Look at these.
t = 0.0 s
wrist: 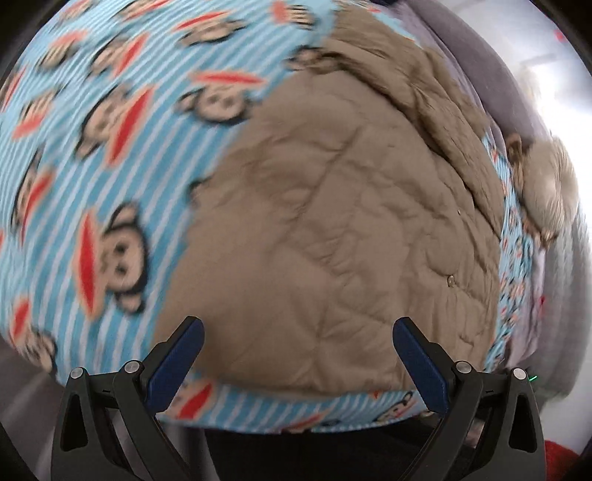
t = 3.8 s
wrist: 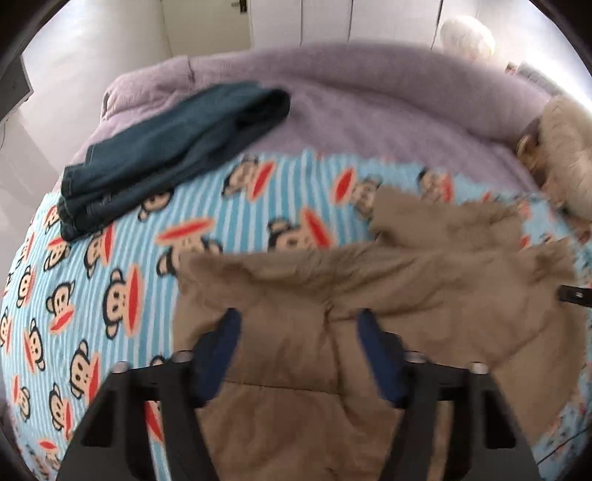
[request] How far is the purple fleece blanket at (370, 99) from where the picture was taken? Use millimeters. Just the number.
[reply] 426
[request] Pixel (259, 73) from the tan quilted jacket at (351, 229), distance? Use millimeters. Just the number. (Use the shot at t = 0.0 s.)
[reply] 168
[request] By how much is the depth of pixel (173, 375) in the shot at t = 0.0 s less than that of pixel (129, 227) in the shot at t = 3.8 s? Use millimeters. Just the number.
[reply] 168
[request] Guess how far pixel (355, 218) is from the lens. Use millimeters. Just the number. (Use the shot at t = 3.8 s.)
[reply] 257
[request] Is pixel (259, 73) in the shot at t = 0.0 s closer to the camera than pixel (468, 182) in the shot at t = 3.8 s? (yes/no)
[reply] Yes.
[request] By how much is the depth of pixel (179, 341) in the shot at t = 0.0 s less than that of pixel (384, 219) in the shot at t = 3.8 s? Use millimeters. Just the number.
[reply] 136
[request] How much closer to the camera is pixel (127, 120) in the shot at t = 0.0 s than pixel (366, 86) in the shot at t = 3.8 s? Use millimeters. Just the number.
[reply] 295
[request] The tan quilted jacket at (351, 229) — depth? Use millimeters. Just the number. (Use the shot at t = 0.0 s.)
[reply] 194
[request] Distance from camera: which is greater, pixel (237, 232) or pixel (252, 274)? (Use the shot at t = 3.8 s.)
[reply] pixel (237, 232)
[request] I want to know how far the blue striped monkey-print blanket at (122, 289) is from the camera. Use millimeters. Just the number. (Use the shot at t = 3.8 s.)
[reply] 202
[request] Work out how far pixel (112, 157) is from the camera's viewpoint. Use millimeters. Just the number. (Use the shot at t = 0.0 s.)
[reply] 120
